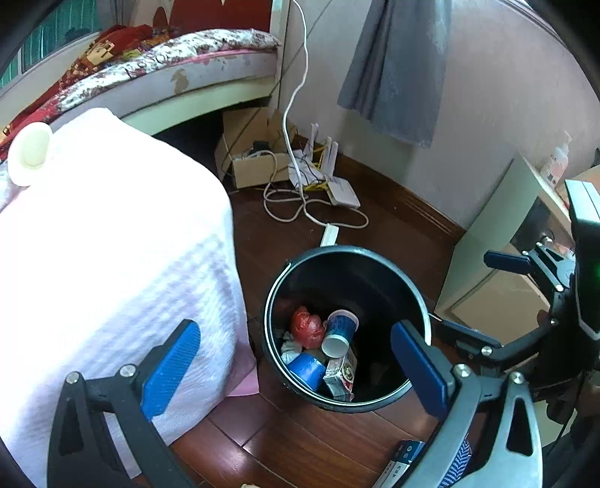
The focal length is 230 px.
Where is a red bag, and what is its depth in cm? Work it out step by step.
Pixel: (307, 329)
Endpoints: (291, 318), (322, 339)
Span in pixels = √((322 − 291)² + (339 − 318)²) = 37 px
Physical span ≈ 7.4 cm
Distance from the camera = focal length × physical span / span in pixels = 230 × 7.4 / 37 = 46.0 cm
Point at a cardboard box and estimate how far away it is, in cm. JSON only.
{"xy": [253, 172], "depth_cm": 74.3}
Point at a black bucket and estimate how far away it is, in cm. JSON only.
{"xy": [330, 278], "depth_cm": 40.8}
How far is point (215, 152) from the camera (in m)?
0.863
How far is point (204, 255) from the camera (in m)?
0.123
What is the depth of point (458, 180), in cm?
61.5
